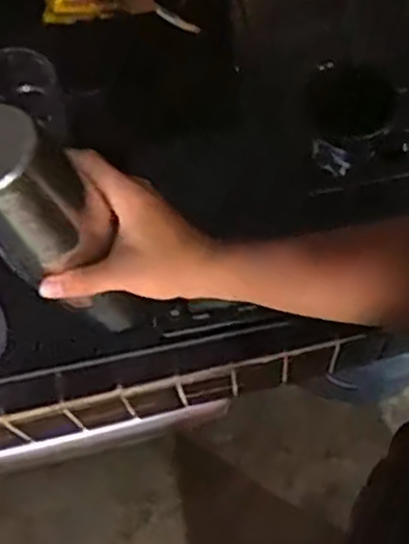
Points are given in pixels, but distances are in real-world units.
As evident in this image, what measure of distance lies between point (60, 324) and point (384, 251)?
330 millimetres

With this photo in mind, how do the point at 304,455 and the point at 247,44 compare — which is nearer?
the point at 247,44

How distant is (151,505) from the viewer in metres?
1.55

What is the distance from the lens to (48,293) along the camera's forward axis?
0.53m

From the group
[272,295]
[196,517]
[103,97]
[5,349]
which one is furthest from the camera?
[196,517]

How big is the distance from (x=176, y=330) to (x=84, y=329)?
0.270 feet

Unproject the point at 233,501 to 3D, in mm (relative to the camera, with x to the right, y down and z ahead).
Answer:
(59, 442, 1463)

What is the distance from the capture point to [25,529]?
1.49 meters

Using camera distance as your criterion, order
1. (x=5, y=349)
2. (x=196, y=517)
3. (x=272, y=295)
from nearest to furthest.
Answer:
(x=272, y=295) < (x=5, y=349) < (x=196, y=517)

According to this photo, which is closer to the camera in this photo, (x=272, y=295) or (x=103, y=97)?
(x=272, y=295)

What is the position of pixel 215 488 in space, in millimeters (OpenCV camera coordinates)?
(25, 417, 1468)

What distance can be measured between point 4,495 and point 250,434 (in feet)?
1.61

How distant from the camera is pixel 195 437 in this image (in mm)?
1527

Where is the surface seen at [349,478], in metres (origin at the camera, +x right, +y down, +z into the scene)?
(0.304, 0.428, 1.548)

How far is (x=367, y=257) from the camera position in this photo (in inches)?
18.62

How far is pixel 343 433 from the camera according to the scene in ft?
5.10

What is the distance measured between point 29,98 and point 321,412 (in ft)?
3.38

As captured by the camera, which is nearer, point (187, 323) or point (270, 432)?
point (187, 323)

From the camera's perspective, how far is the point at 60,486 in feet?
5.06

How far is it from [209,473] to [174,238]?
1.02 meters

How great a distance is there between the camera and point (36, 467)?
154.6 centimetres

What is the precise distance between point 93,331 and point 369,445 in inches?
40.29

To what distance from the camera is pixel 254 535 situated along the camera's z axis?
144.8cm
